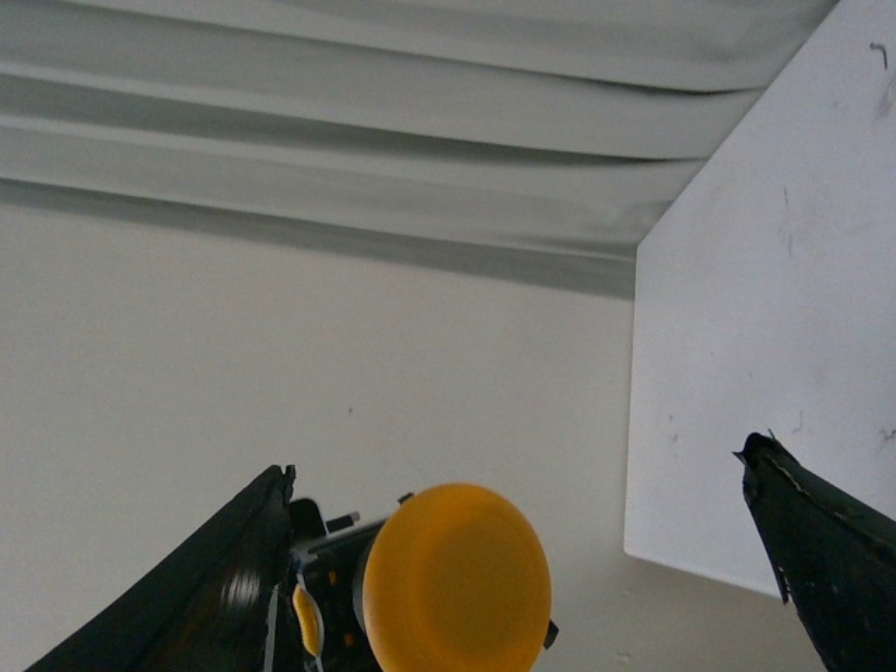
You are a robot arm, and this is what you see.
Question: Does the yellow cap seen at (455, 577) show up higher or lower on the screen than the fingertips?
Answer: In the frame, the yellow cap seen at (455, 577) appears lower than the fingertips.

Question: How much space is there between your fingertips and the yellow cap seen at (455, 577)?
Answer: Around 20 mm to the yellow cap seen at (455, 577).

